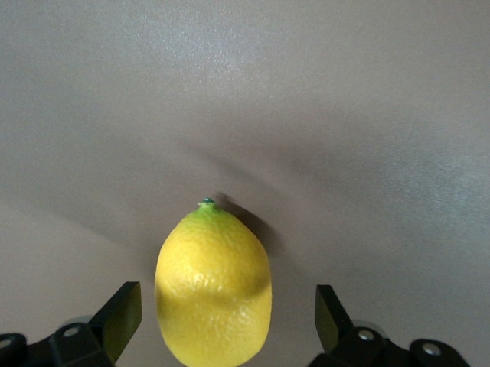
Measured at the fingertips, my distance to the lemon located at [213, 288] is 3.7 cm.
